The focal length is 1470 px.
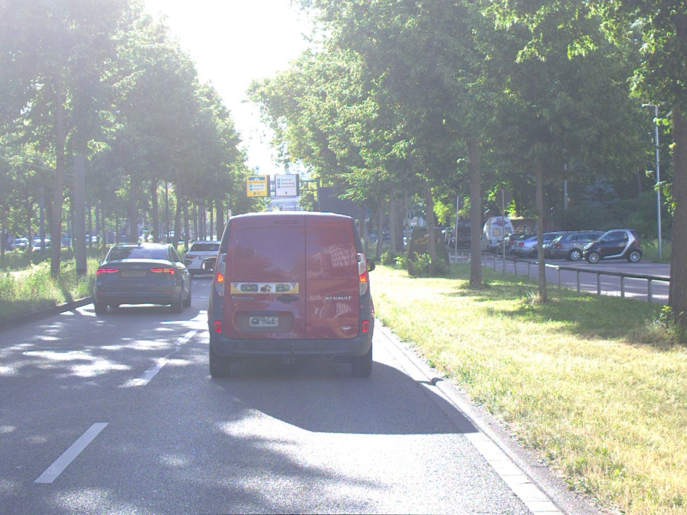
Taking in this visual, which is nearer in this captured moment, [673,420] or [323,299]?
[673,420]

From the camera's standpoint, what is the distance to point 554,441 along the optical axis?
10.2 m

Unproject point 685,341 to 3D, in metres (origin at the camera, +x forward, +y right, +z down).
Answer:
(18.29, 4.23, 1.04)

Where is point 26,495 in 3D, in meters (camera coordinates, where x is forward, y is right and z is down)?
(8.51, -1.84, 1.38)

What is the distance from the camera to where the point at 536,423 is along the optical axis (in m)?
11.2

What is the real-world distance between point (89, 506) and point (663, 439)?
4.14 meters

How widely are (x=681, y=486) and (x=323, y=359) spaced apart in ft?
22.0

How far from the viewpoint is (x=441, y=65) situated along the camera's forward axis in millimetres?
35517

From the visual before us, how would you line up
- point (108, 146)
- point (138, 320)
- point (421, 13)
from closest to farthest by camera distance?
1. point (138, 320)
2. point (421, 13)
3. point (108, 146)

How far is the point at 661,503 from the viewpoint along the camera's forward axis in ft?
25.7

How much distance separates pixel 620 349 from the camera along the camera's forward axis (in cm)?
1761

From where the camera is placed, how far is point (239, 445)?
10579 mm

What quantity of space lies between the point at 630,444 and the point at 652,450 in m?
0.28

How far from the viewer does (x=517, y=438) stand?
10800 millimetres

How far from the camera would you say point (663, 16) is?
20031 mm

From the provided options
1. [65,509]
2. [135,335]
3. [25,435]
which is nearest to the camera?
[65,509]

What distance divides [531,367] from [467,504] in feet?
23.4

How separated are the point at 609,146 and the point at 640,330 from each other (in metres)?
7.92

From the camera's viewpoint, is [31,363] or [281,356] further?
[31,363]

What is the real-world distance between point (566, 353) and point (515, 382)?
11.6ft

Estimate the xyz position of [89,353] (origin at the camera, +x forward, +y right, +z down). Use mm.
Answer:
(18514, -3202, 1211)

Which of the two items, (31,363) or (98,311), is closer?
(31,363)

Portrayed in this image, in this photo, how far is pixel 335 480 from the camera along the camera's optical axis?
912cm
